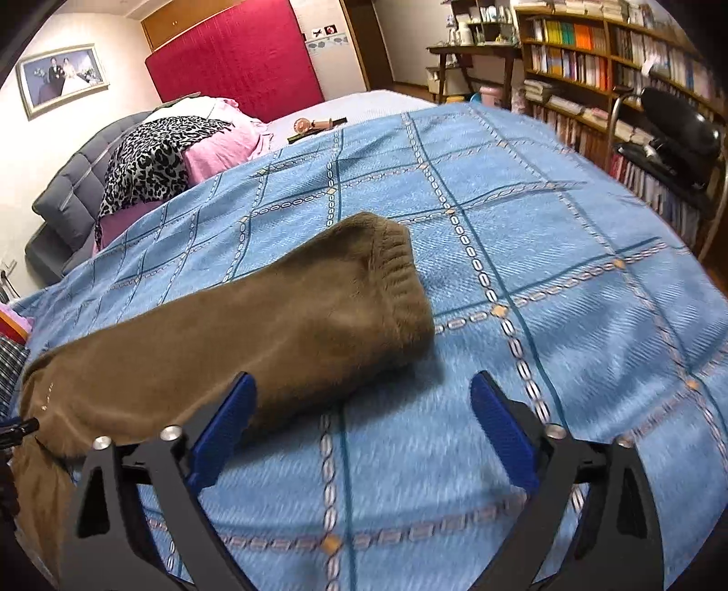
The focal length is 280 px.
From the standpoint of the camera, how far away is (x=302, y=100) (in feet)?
8.315

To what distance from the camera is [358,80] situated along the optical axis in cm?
279.1

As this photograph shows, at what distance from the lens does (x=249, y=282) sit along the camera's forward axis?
26.7cm

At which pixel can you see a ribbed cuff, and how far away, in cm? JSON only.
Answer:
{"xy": [401, 268], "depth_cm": 18.7}

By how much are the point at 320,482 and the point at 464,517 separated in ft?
0.276

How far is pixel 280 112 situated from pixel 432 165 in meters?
3.083

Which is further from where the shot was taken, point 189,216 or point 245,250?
point 189,216

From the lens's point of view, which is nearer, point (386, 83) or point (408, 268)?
point (408, 268)

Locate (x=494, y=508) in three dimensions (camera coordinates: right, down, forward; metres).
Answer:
(0.067, 0.105, 0.099)

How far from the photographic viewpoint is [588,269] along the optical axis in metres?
0.172

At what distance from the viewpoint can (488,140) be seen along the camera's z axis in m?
0.340

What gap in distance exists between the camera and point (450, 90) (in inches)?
92.81

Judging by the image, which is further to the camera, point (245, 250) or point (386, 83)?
point (386, 83)

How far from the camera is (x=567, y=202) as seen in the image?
22.4 centimetres

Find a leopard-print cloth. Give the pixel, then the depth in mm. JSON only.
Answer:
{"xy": [146, 159], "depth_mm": 708}

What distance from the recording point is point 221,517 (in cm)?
12.8

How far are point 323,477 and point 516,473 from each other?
0.386 feet

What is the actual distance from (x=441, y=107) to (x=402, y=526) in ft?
2.029

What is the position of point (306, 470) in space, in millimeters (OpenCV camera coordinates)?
(-33, 104, 145)
